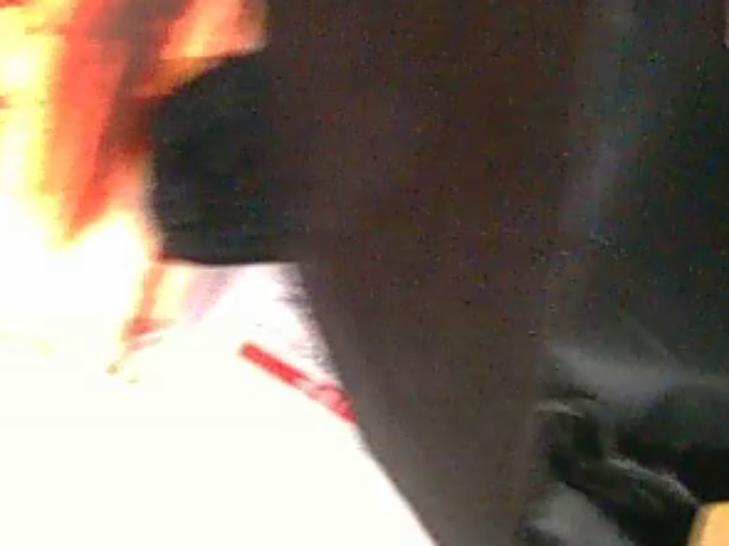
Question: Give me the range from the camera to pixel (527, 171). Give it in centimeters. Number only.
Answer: 15.7

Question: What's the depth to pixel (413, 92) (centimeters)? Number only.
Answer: 17.8

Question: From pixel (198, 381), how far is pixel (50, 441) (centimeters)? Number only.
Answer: 4.0

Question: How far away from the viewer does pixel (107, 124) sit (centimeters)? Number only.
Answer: 21.0

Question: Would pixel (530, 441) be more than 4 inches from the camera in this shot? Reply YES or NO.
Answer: YES.

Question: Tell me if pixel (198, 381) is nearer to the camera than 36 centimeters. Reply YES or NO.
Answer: YES.

